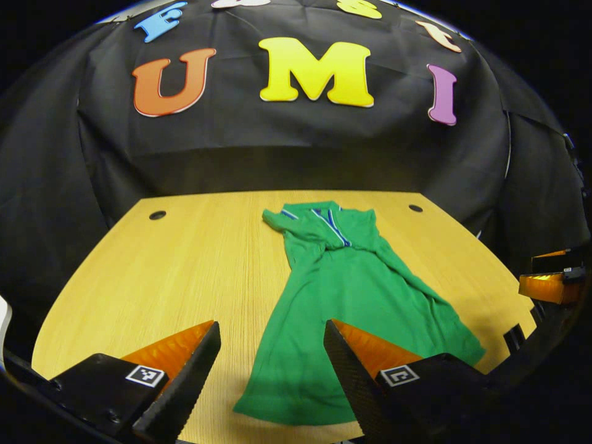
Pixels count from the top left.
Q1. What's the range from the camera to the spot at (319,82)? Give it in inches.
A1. 16.0 in

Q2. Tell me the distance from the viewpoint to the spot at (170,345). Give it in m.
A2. 0.071 m

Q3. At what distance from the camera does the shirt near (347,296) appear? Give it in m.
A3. 0.272 m

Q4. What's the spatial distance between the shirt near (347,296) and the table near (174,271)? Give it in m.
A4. 0.290 m

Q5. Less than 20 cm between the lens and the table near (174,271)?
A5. no

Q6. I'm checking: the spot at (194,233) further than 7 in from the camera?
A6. yes

